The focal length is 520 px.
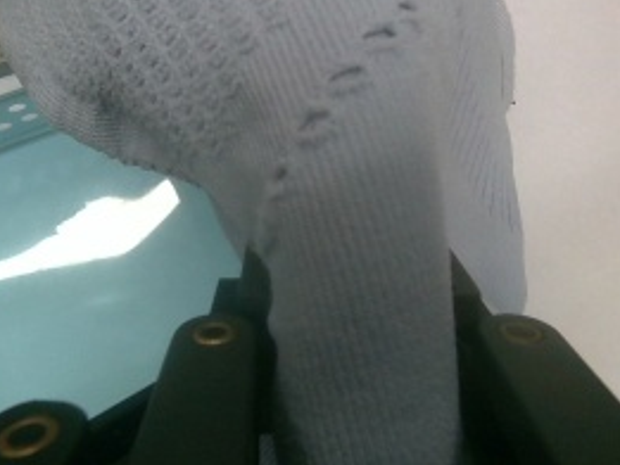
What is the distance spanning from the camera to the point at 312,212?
0.072m

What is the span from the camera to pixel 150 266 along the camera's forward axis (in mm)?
303

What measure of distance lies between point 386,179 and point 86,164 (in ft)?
0.885

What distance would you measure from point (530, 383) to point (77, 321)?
28.5 centimetres

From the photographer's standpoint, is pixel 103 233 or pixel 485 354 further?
pixel 103 233

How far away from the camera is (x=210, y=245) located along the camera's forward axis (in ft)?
1.014

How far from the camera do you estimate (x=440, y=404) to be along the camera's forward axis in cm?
7.2

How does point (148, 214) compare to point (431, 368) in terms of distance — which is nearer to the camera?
point (431, 368)

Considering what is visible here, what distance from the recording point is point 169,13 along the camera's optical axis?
3.11 inches

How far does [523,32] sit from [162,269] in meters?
0.282

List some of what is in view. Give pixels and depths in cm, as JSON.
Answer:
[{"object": "knit", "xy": [355, 174], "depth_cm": 7.1}]

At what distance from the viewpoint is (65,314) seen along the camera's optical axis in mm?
295

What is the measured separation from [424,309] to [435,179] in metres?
0.018

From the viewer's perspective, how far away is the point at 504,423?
6.4 centimetres

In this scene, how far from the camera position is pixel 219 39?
77 mm

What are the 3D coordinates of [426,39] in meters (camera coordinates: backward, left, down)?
(-0.076, -0.017, -0.029)

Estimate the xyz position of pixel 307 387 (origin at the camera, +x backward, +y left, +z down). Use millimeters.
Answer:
(-74, 0, 22)
